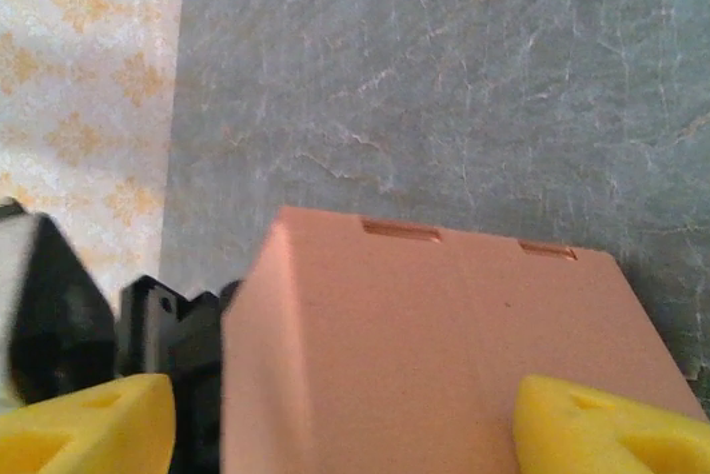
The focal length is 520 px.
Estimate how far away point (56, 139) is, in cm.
55.2
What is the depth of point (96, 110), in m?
0.564
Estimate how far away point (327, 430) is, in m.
0.079
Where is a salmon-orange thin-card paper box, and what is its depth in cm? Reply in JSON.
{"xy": [383, 341], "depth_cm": 9.3}
